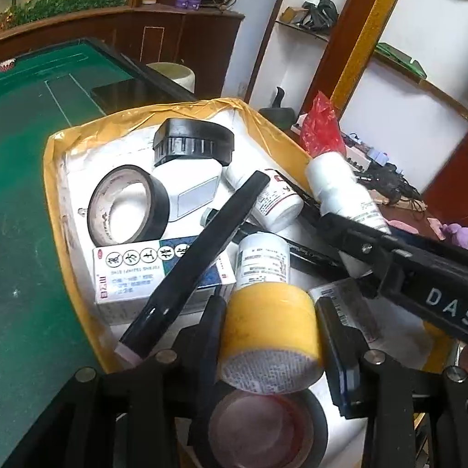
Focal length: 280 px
[request] Sliding the gold-rimmed box at x=56, y=193 straight sideways out of the frame, which way is the longer trip, right or left?
[reply] Right
[request] If a photographer sorted just the black tape roll and the black cap at x=195, y=143 into near and far layers, would the black cap at x=195, y=143 go in the foreground or the background?
[reply] The background
[request] In a depth map where nearer surfaces are rendered brighter, which of the black cap at x=195, y=143 or the black tape roll would appear darker?
[reply] The black cap
